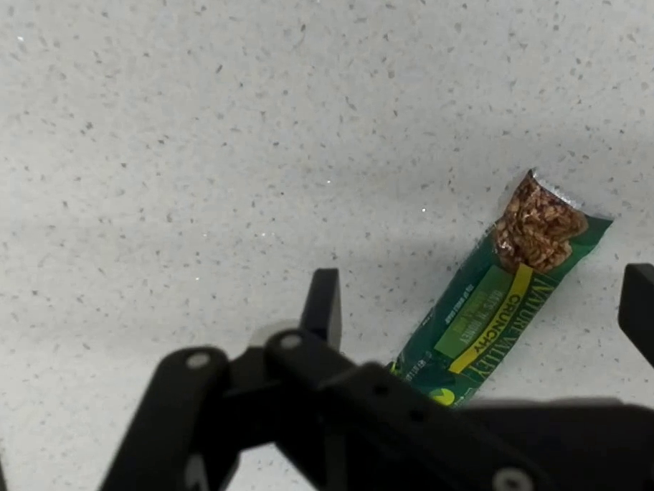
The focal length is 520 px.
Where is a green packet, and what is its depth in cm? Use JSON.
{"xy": [544, 235], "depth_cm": 24.4}
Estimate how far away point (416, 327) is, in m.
0.274
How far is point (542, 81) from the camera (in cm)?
23.0
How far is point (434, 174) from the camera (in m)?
0.245
